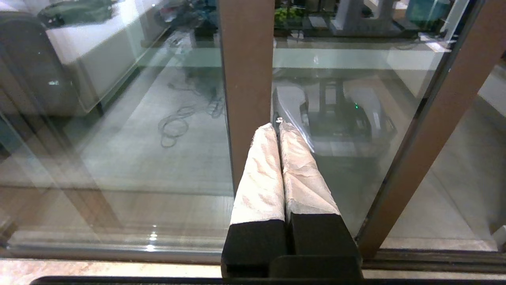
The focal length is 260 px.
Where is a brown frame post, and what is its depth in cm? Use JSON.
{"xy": [246, 16], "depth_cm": 35.0}
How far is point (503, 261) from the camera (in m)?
0.968
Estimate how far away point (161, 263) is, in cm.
98.7
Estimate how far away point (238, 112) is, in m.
0.463
